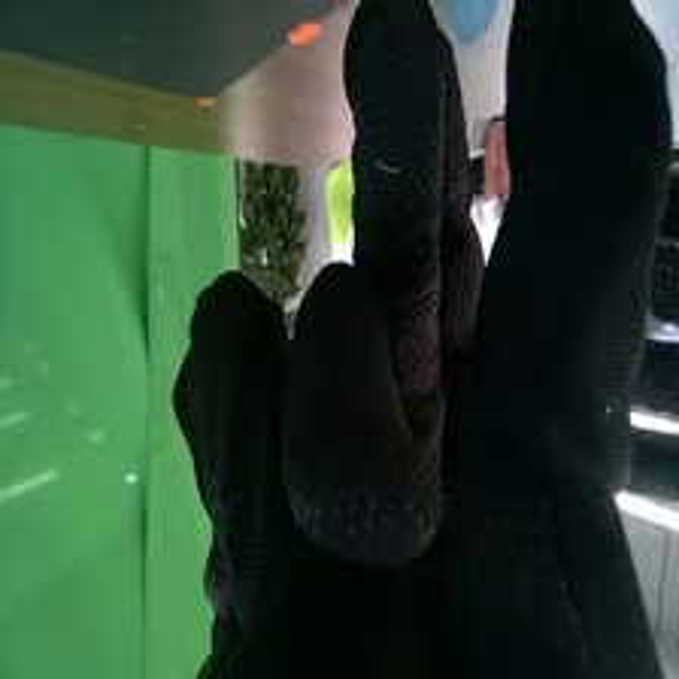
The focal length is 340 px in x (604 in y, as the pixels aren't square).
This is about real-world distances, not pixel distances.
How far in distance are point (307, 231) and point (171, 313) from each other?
5.906 feet

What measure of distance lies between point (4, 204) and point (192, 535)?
812 mm

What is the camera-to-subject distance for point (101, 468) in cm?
102.2

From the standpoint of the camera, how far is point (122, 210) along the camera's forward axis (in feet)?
3.416

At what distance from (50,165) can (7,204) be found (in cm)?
10.7

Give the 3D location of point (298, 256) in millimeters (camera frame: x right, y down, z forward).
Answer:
(-368, -378, 2857)

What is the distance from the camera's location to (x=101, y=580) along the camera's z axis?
1.031 meters

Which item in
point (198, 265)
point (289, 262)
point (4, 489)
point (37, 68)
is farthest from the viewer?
point (289, 262)

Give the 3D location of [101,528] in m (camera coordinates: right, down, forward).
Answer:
(-0.731, 0.328, 1.027)

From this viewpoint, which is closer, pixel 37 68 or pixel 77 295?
pixel 37 68

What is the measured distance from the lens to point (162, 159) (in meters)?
1.103

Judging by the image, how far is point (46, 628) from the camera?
3.062 feet

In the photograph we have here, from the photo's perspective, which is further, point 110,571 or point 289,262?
point 289,262

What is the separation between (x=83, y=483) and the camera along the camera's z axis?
0.989 metres

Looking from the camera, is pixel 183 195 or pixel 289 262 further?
pixel 289 262

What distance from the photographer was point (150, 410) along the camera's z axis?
113.9 centimetres

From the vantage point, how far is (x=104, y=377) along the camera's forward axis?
101.9 centimetres

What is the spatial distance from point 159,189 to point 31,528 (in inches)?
24.91

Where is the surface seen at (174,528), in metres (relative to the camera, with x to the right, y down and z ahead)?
(-0.617, 0.396, 1.246)

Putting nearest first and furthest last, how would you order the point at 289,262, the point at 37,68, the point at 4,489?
the point at 37,68, the point at 4,489, the point at 289,262

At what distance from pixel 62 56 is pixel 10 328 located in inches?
37.87

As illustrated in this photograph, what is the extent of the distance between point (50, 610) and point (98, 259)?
22.20 inches

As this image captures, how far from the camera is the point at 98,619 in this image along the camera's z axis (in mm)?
1028
